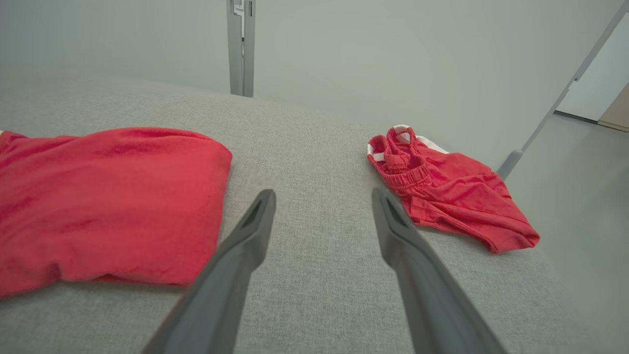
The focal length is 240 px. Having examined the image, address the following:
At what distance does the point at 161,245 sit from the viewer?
165 mm

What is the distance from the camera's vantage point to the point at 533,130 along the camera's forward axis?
80.0 centimetres

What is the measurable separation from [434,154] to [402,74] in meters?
0.485

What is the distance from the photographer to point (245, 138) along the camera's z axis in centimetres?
32.3

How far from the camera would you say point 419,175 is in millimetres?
262

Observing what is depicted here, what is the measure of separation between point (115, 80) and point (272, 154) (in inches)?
14.22

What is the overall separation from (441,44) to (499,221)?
615 millimetres

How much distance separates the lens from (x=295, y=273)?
0.195m

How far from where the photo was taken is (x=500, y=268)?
239mm

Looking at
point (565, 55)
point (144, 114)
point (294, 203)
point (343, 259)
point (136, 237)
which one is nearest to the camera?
point (136, 237)

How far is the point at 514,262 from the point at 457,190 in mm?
92

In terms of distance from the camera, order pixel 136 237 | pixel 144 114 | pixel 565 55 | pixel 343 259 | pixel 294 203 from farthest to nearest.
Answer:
pixel 565 55 → pixel 144 114 → pixel 294 203 → pixel 343 259 → pixel 136 237

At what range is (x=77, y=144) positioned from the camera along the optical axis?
206 mm

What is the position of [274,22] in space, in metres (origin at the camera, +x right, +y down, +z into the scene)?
(-0.111, -0.426, 0.662)

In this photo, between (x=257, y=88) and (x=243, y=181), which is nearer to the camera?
(x=243, y=181)

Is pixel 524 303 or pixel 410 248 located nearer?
pixel 410 248

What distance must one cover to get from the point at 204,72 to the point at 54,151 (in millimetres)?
633

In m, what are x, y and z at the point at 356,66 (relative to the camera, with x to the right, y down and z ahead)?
(0.121, -0.328, 0.716)

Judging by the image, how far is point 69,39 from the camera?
2.282ft

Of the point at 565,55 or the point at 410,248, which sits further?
the point at 565,55

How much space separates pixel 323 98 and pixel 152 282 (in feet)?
2.317

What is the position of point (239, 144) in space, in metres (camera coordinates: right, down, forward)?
(-0.096, -0.041, 0.309)

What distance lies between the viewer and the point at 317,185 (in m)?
0.278
